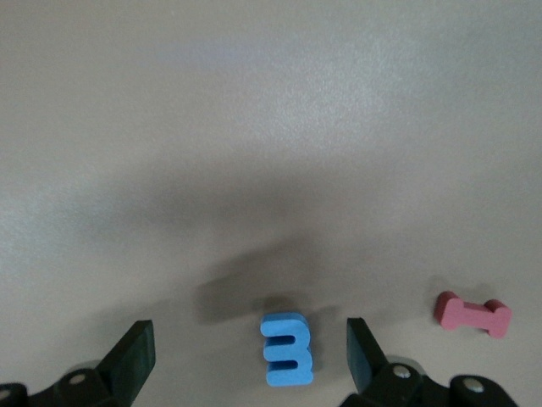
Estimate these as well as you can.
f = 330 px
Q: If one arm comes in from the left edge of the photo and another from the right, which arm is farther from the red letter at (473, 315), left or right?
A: left
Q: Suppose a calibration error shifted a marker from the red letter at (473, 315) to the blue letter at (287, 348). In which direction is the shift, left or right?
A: left
